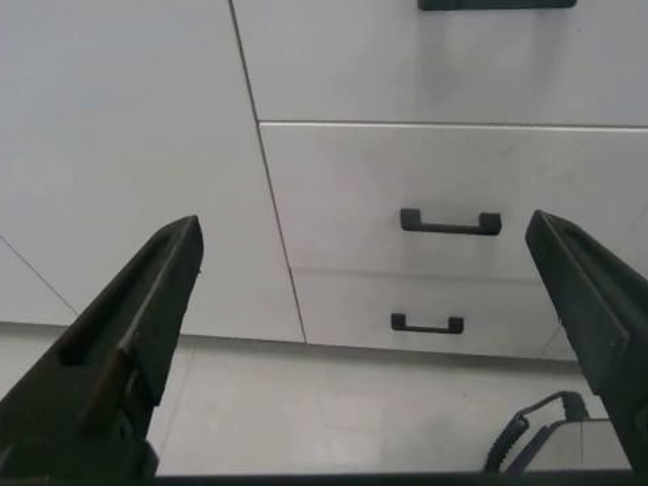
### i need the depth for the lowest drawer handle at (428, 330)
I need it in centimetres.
Maybe 60.6 cm.

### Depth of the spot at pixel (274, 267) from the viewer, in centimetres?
54.3 cm, roughly.

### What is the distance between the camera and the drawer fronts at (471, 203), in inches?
It's about 17.0 in away.

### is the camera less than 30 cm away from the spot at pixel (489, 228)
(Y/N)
N

